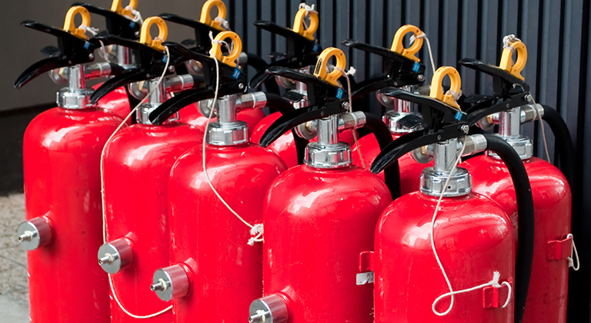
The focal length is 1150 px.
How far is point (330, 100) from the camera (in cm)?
149.0
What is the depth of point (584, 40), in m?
1.557
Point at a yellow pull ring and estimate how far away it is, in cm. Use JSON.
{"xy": [439, 88], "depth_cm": 135.2}
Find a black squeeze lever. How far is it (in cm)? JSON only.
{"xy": [209, 78], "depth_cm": 155.8}
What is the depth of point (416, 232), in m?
1.307
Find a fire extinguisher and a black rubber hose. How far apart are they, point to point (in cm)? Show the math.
Fire extinguisher: at (402, 109), depth ≈ 161.7 cm
Black rubber hose: at (385, 141), depth ≈ 153.5 cm
Gap in the image plane ≈ 5.6 cm
Depth gap = 161.7 − 153.5 = 8.2 cm
Distance = √(gap in the image plane² + depth gap²) = √(5.6² + 8.2²) = 9.9 cm
